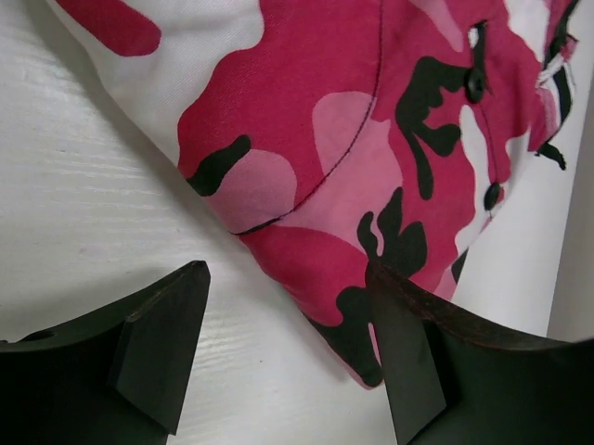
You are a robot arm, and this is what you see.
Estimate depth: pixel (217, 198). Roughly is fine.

~13 cm

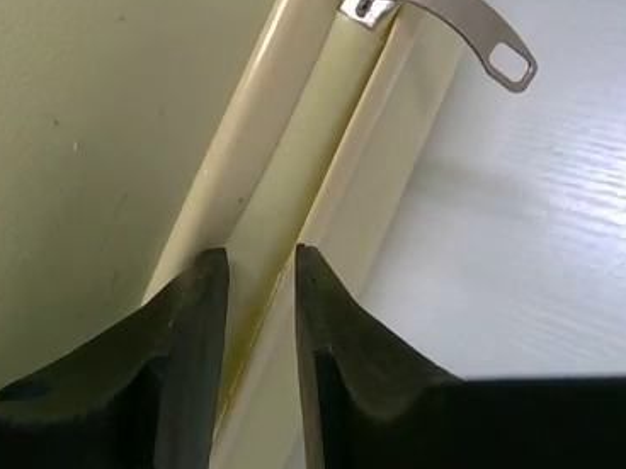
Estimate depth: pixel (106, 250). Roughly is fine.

~12 cm

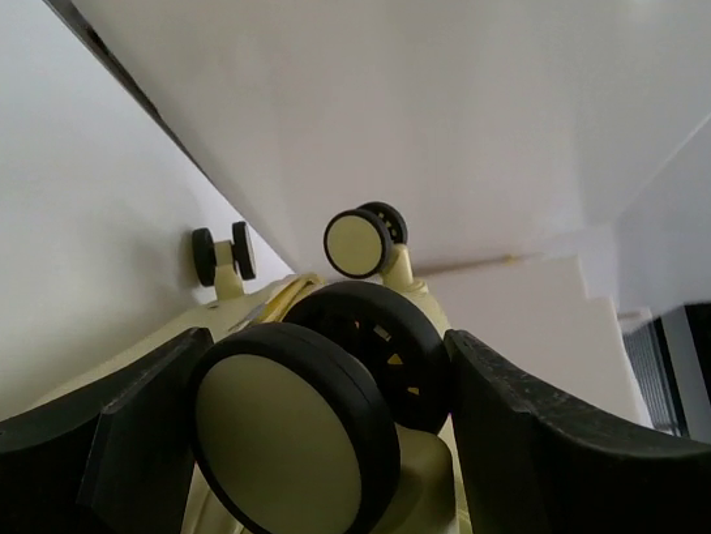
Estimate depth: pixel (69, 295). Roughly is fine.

~30 cm

